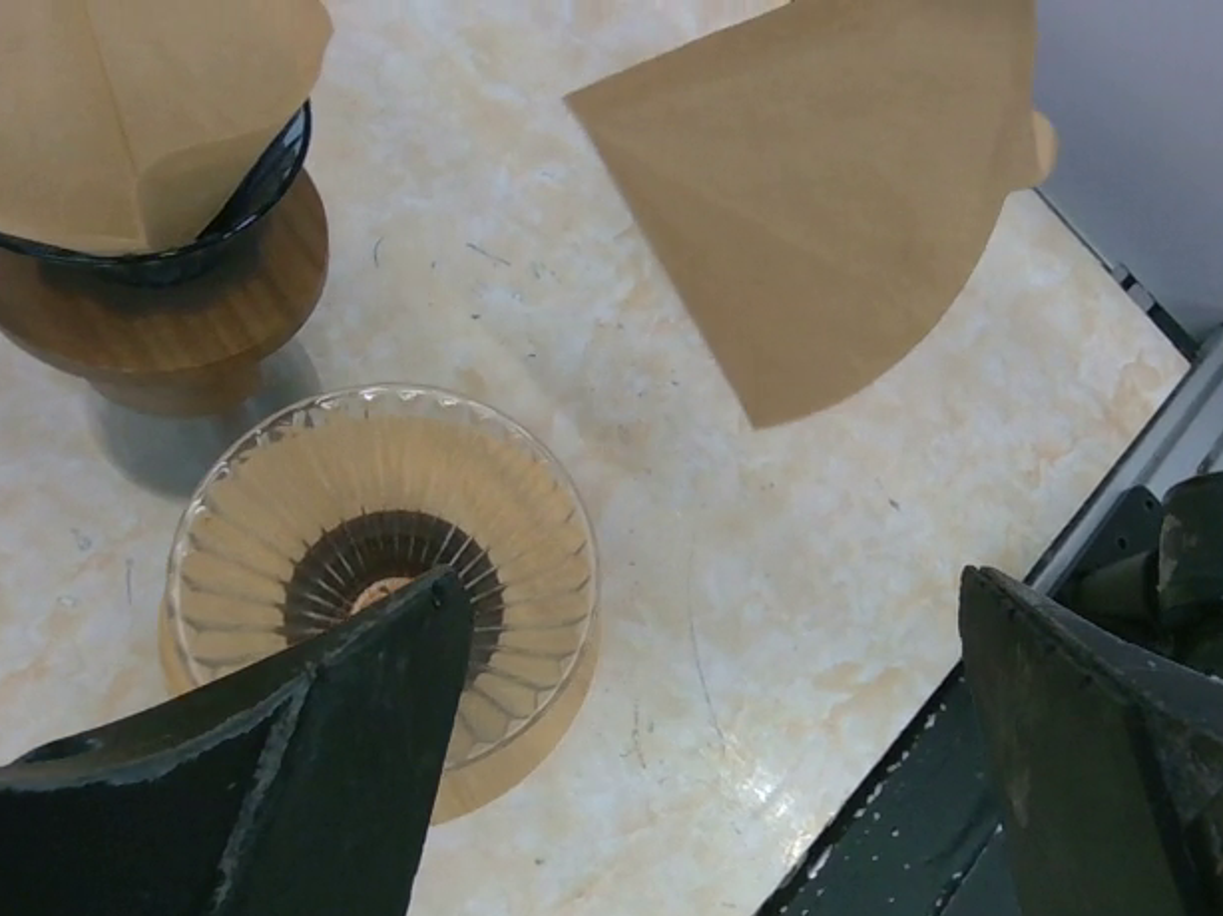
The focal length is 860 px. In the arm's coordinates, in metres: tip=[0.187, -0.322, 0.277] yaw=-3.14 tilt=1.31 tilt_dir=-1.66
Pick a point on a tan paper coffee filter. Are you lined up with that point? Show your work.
Tan paper coffee filter: at (819, 144)
Going straight down, the gripper lands at: (585, 701)
Offset right in the image ≈ 0.028 m
Offset up in the image ≈ 0.117 m
Image right, in the arm's axes = (cos(yaw), sin(yaw)) = (cos(-3.14), sin(-3.14)) = (-1.000, -0.002)
Image up, in the arm's axes = (-sin(yaw), cos(yaw)) = (0.002, -1.000)
Move = offset right · image right + offset up · image up = 0.028 · (-1.000, -0.002) + 0.117 · (0.002, -1.000) = (-0.028, -0.117) m
Goal = tip + move = (0.187, -0.322) + (-0.028, -0.117) = (0.159, -0.439) m
Distance to move = √((-0.028)² + (-0.117)²) = 0.120 m
Lined up (within 0.02 m)? 0.120 ≥ 0.02, so no
